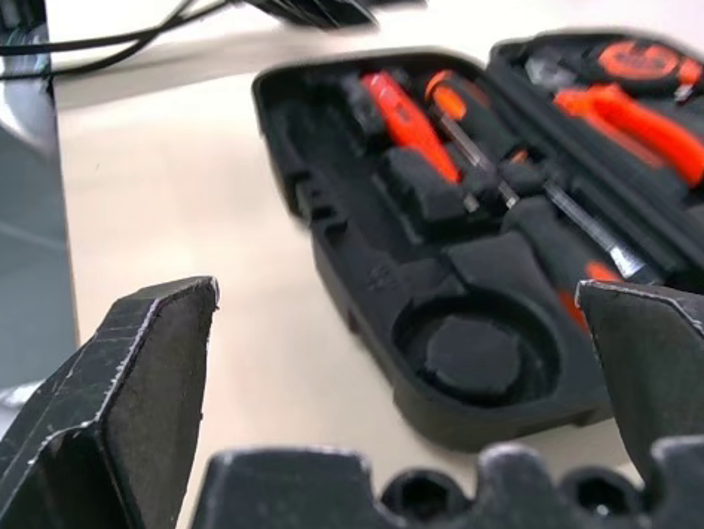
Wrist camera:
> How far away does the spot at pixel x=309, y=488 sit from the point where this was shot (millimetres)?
47 millimetres
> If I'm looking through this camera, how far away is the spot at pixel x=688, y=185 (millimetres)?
283 millimetres
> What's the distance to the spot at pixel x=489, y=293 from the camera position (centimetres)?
21.6 centimetres
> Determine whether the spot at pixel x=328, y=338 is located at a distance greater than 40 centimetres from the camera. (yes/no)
no
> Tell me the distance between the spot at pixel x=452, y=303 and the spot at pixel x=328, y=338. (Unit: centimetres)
4.8 centimetres
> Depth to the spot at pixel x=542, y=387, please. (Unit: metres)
0.196 metres
